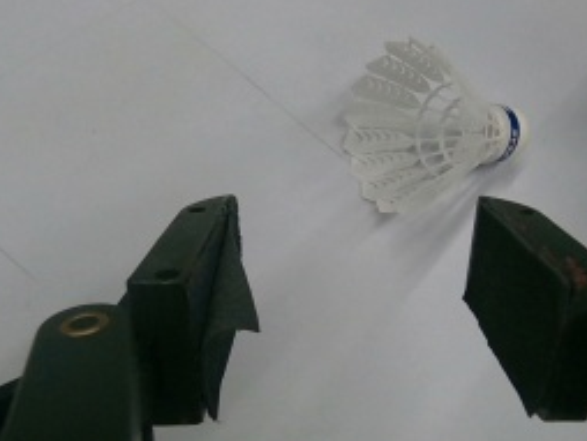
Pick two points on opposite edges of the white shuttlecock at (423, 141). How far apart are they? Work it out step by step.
True size ≈ 6.2 cm
Edges: (354, 87), (465, 174)
Apparent size = √((465 − 354)² + (174 − 87)²) = 141 px
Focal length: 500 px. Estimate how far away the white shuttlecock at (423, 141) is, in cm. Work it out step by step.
Distance = focal length × true size / apparent size = 500 × 6.2 / 141 = 22.0 cm
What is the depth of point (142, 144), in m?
0.20
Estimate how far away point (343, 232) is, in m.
0.20
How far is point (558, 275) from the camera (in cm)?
8.0
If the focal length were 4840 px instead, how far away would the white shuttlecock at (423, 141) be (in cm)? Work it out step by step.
Distance = focal length × true size / apparent size = 4840 × 6.2 / 141 = 212.8 cm
